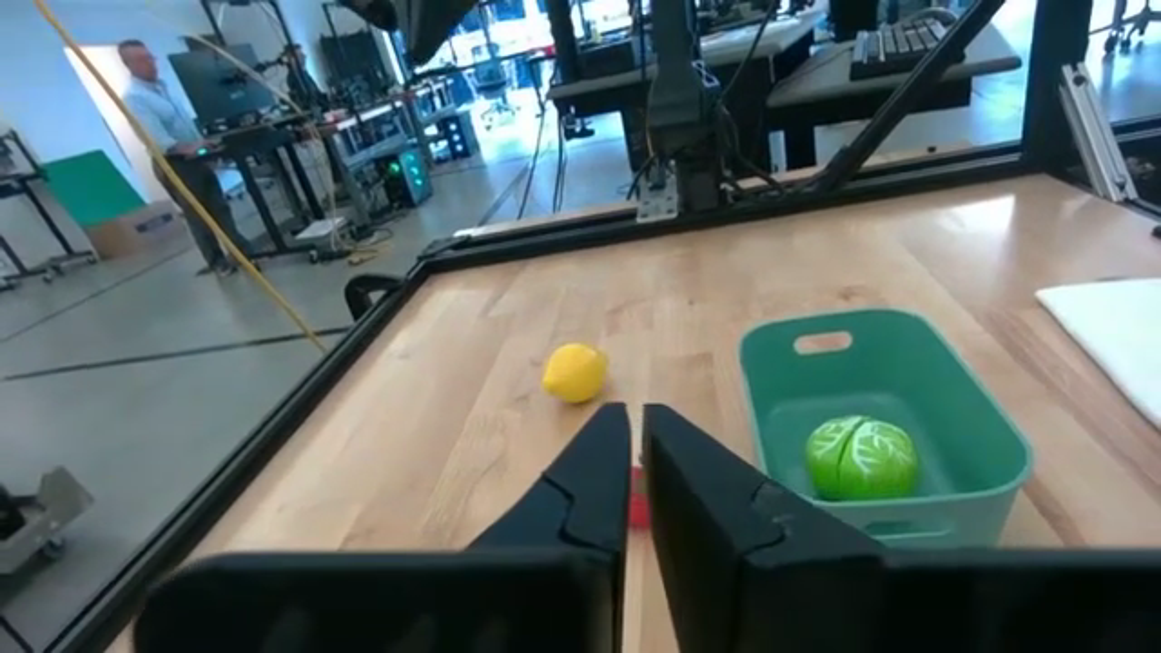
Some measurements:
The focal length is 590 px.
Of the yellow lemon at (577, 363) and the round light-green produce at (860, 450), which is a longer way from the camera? the yellow lemon
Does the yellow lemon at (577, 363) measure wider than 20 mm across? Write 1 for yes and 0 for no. 1
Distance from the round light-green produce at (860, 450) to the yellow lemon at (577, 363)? 7.8 in
